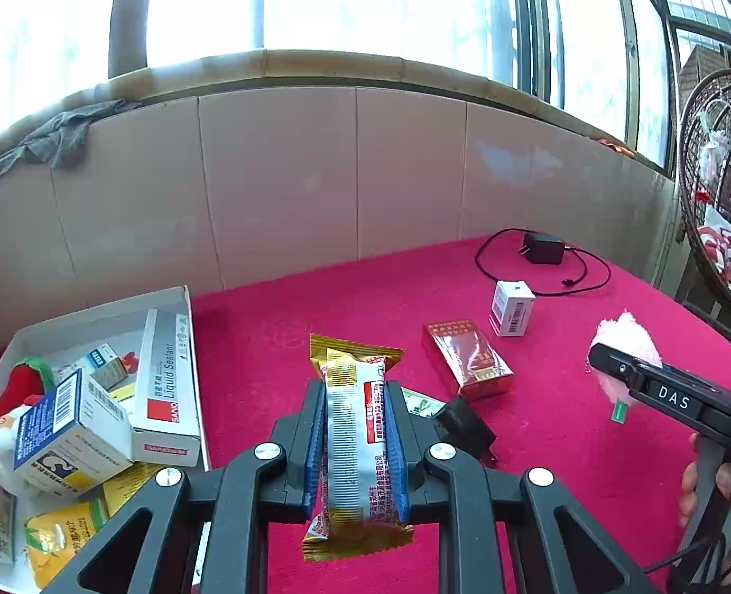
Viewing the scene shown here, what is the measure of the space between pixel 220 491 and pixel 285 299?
13.13 inches

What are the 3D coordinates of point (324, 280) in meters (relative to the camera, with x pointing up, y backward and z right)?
(0.022, -0.426, -0.054)

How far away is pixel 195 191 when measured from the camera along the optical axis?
1.091ft

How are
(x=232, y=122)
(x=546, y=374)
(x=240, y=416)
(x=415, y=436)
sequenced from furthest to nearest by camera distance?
(x=232, y=122) > (x=546, y=374) > (x=240, y=416) > (x=415, y=436)

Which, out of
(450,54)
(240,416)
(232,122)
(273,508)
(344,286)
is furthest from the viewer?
(450,54)

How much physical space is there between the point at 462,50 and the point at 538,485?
0.90 metres

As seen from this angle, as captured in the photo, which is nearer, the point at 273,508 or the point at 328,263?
the point at 273,508

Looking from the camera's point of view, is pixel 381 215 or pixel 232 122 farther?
pixel 381 215

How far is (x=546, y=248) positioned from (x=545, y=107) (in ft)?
1.33

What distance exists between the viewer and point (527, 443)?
20.7 cm

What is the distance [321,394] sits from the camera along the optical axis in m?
0.11

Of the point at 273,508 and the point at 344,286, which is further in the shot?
the point at 344,286

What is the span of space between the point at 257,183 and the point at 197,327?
185 millimetres

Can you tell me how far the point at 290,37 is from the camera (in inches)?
18.13

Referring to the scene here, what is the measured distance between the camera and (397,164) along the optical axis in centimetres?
44.2

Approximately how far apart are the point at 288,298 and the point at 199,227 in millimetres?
143

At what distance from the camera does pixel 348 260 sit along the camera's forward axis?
0.47 meters

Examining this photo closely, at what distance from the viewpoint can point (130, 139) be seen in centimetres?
26.5

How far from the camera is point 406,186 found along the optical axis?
466 millimetres

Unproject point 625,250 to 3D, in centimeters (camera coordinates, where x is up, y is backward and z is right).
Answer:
(22.2, -109.5, 115.3)

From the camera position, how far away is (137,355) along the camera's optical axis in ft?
0.89

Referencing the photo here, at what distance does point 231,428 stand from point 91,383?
4.37 inches

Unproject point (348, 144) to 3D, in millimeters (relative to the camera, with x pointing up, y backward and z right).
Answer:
(201, -397, -21)
